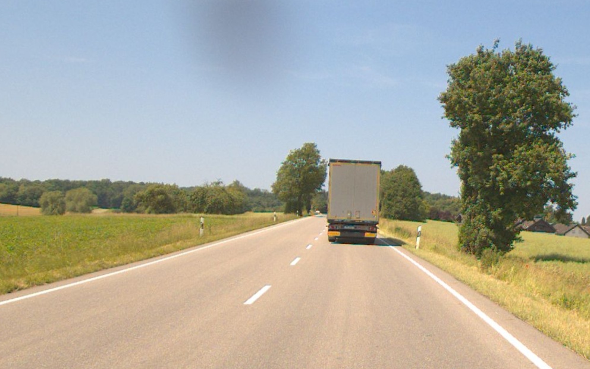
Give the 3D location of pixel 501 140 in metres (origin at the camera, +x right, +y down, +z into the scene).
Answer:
(9.18, -1.88, 42.20)

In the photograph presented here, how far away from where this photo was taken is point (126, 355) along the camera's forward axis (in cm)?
1056

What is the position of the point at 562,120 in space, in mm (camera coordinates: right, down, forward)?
(12039, -2758, 42279)

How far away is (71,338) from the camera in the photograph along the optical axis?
11938mm

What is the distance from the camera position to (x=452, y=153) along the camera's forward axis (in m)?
48.6

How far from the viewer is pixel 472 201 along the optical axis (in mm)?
45863

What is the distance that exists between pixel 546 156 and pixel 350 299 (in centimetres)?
2577

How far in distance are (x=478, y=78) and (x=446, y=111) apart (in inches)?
79.6

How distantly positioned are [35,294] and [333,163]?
1180 inches

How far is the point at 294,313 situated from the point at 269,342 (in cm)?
310

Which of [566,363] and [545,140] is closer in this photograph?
[566,363]

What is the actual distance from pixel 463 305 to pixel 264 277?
7.46 m

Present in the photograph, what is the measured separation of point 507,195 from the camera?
138ft

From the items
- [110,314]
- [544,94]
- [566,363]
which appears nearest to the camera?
[566,363]

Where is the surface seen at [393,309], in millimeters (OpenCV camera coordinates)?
(1601, 1944, 15556)

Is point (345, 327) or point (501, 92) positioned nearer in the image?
point (345, 327)

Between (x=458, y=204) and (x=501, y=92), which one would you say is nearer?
(x=501, y=92)

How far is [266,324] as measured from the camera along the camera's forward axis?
13.4 meters

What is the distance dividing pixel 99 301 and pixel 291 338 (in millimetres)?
5773

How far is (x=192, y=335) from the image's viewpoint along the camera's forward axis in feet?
40.1

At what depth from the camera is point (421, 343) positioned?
1140cm

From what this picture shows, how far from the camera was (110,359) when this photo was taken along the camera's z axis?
10.3 meters

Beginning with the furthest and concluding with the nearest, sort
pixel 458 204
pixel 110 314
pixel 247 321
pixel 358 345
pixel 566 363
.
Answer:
pixel 458 204
pixel 110 314
pixel 247 321
pixel 358 345
pixel 566 363
